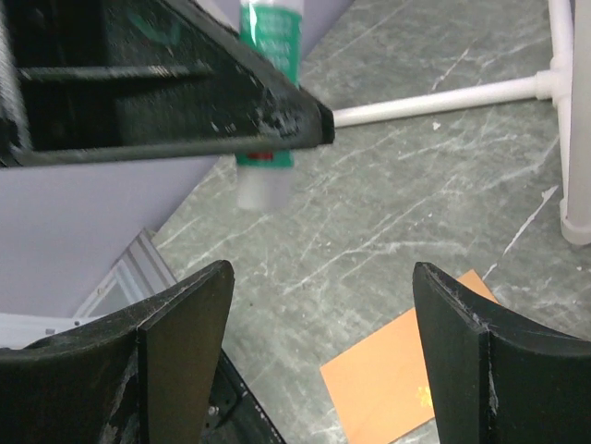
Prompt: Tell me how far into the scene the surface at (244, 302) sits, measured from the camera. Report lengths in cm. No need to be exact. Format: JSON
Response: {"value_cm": 60}

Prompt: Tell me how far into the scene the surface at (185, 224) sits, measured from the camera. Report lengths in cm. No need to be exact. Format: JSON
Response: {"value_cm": 74}

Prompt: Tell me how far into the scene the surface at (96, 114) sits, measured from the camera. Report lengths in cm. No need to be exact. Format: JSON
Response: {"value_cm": 12}

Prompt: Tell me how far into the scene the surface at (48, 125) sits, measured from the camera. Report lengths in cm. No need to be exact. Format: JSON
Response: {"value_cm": 12}

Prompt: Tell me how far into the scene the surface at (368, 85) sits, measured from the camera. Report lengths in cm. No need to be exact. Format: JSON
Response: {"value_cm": 64}

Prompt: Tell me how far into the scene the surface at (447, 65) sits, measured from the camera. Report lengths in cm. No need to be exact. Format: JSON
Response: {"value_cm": 57}

